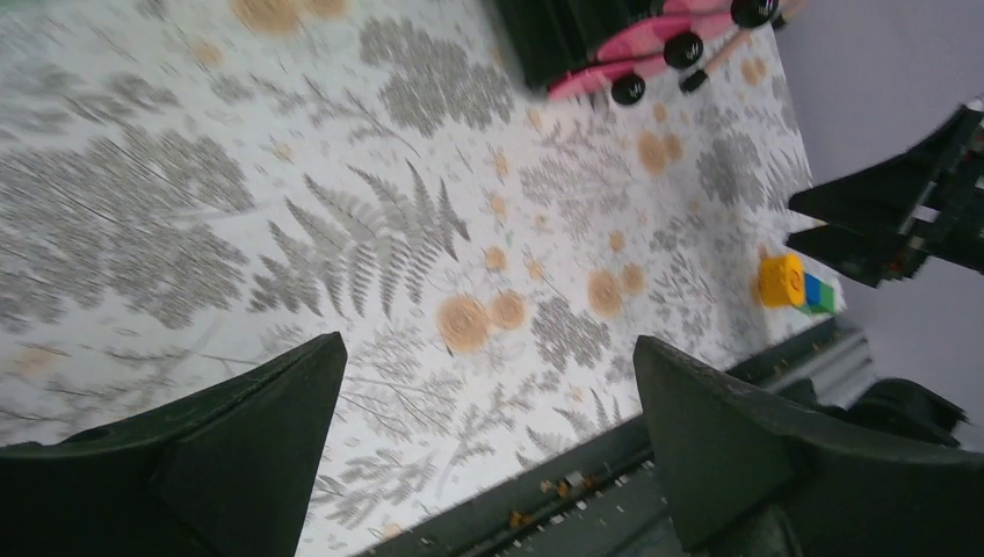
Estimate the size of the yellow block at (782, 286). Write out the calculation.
True span ≈ 5.8 cm
Opposite edges: (782, 257), (782, 306)
Apparent span = 306 - 257 = 49 px
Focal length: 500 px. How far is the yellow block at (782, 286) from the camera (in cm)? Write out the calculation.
Distance from the camera = focal length * true span / apparent span = 500 * 5.8 / 49 = 59.2 cm
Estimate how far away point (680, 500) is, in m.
0.11
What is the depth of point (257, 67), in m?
0.30
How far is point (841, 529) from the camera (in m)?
0.06
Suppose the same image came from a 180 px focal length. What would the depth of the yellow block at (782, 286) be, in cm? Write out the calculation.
Distance from the camera = focal length * true span / apparent span = 180 * 5.8 / 49 = 21.3 cm
